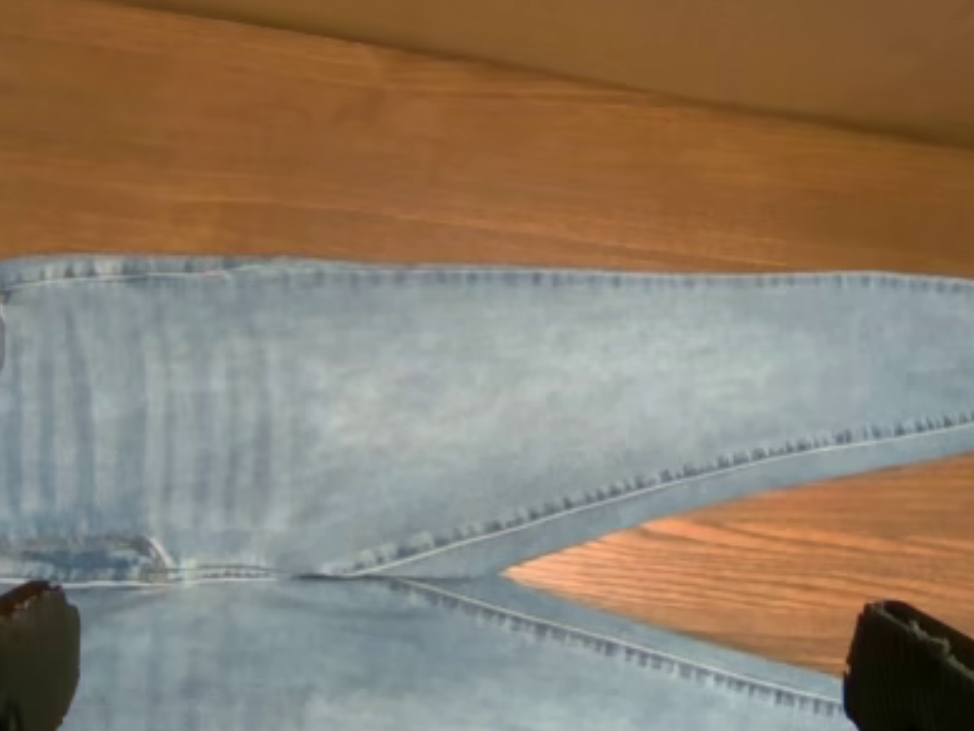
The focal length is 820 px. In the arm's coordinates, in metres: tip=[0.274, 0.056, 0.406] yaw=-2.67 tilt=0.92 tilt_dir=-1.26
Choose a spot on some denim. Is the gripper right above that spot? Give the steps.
Denim: pixel (269, 446)
Going straight down, the gripper lands at: (311, 704)
Offset right in the image ~ -0.041 m
Offset up in the image ~ 0.150 m
Image right, in the arm's axes = (cos(yaw), sin(yaw)) = (cos(-2.67), sin(-2.67)) = (-0.891, -0.454)
Image up, in the arm's axes = (-sin(yaw), cos(yaw)) = (0.454, -0.891)
Move = offset right * image right + offset up * image up = -0.041 * (-0.891, -0.454) + 0.150 * (0.454, -0.891) = (0.105, -0.115) m
New position = tip + move = (0.274, 0.056) + (0.105, -0.115) = (0.379, -0.059) m
Distance to move = sqrt(0.105**2 + (-0.115)**2) = 0.156 m
Lined up (within 0.02 m)? 0.156 >= 0.02, so no
